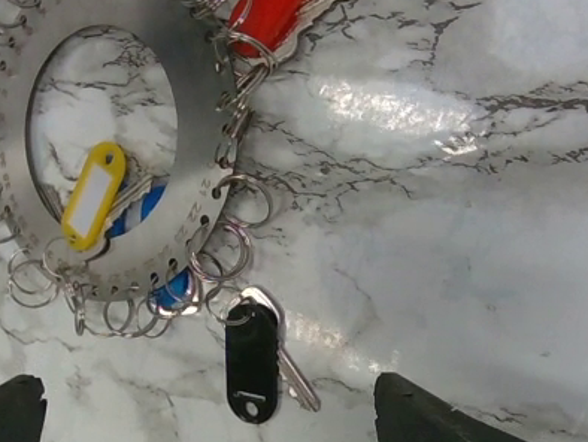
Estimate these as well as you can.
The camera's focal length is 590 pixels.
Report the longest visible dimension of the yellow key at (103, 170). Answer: 1.9 inches.
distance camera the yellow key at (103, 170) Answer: Maybe 9.5 inches.
